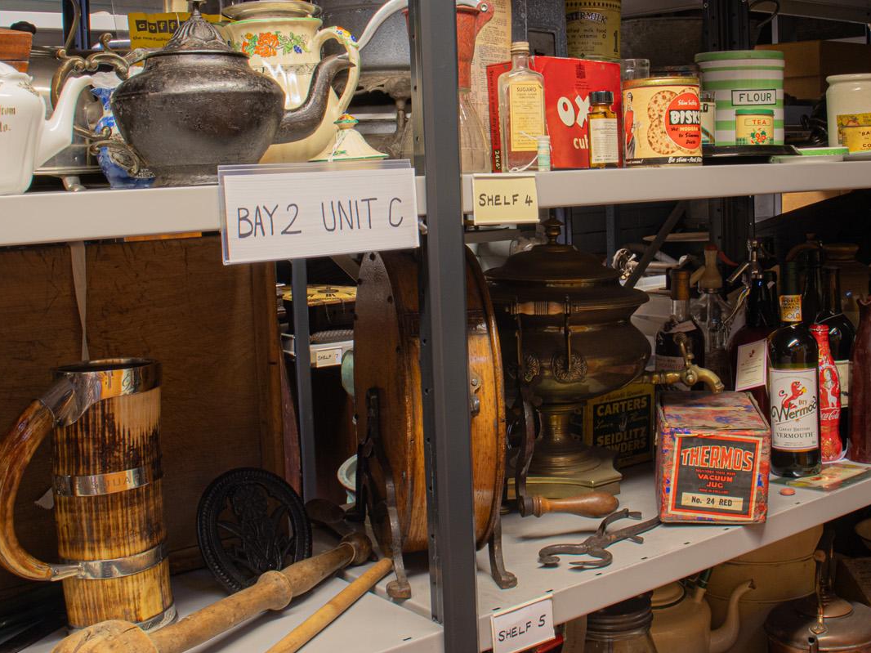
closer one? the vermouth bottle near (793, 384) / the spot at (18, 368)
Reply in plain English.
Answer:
Between the vermouth bottle near (793, 384) and the spot at (18, 368), the one closer to the camera is the spot at (18, 368).
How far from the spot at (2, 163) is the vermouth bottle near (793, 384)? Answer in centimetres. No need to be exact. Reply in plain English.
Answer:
The straight-line distance between the vermouth bottle near (793, 384) and the spot at (2, 163) is 116 centimetres.
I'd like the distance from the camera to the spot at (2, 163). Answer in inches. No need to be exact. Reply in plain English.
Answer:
Relative to the camera, the spot at (2, 163) sits at a depth of 58 inches.
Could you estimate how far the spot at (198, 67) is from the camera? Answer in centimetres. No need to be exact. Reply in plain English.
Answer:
Along the camera's viewing axis, the spot at (198, 67) is 157 centimetres out.
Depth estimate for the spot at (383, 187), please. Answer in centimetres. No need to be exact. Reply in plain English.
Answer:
The spot at (383, 187) lies at roughly 162 centimetres from the camera.
